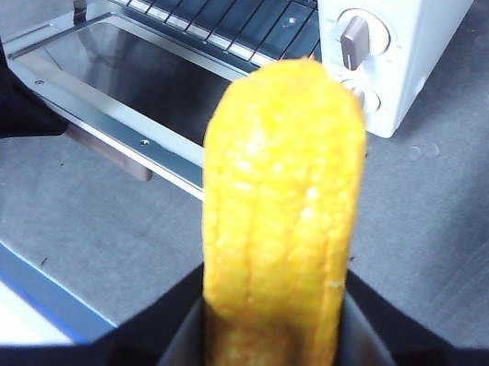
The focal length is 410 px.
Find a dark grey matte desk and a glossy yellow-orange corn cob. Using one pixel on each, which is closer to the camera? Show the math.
Dark grey matte desk: at (468, 206), depth: about 37.2 cm
Glossy yellow-orange corn cob: at (281, 236), depth: about 8.9 cm
Comparison: 8.9 < 37.2
Answer: glossy yellow-orange corn cob
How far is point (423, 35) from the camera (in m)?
0.261
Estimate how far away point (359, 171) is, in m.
0.090
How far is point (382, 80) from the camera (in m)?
0.298
